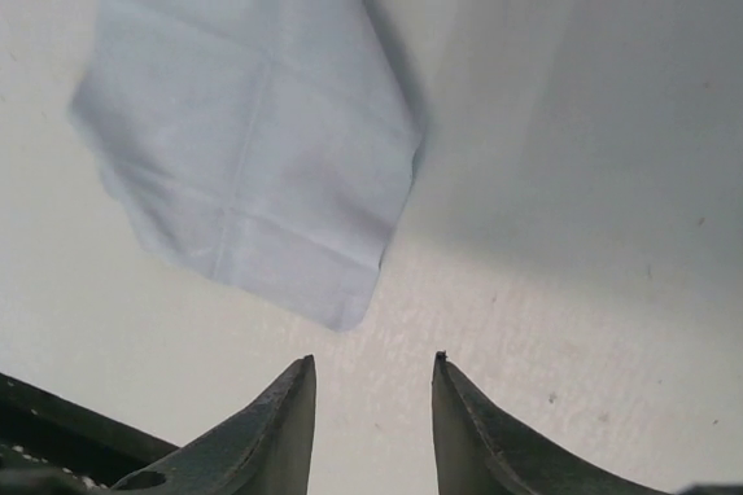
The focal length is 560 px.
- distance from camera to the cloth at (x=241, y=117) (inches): 8.0
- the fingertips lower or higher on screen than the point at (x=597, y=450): higher
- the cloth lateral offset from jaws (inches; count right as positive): -1.9
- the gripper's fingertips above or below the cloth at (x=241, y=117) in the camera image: below
